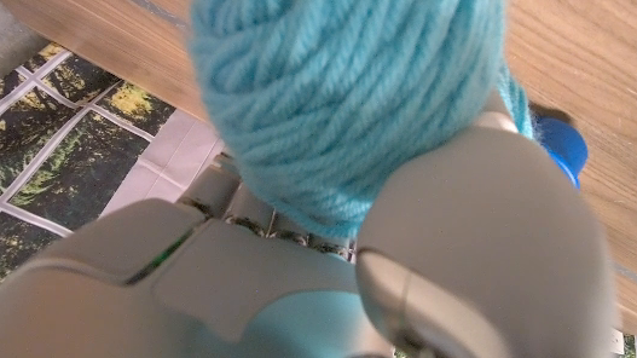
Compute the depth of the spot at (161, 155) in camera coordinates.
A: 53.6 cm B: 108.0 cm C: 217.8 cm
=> A
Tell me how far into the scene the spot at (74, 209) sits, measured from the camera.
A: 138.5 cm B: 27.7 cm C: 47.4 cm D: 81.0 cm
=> C
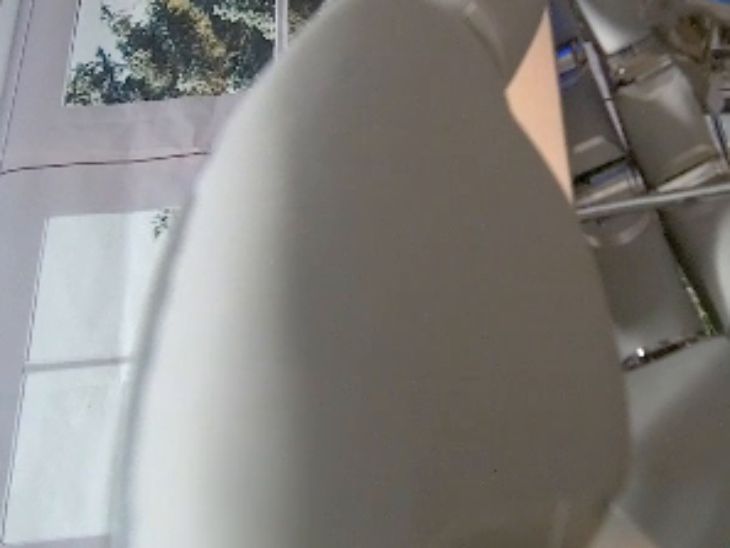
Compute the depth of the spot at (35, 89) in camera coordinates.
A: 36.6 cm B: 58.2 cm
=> B
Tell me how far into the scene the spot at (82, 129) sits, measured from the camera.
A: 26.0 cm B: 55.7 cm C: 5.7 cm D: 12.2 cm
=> B
